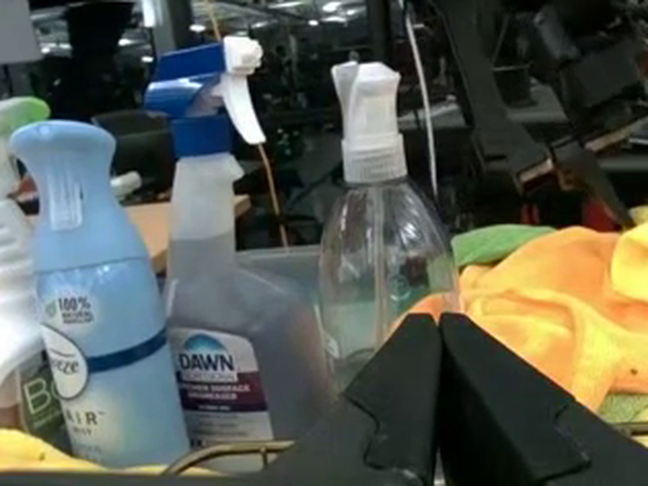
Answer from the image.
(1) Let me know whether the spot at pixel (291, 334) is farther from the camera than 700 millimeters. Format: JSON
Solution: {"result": false}
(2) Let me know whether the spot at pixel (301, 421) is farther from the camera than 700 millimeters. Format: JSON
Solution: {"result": false}
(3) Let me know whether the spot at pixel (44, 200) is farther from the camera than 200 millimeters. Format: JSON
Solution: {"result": true}
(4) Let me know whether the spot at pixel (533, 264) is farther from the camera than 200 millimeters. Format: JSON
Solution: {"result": true}
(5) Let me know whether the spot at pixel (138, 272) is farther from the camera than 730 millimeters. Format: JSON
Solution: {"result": false}
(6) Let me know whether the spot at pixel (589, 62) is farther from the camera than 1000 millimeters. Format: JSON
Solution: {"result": false}
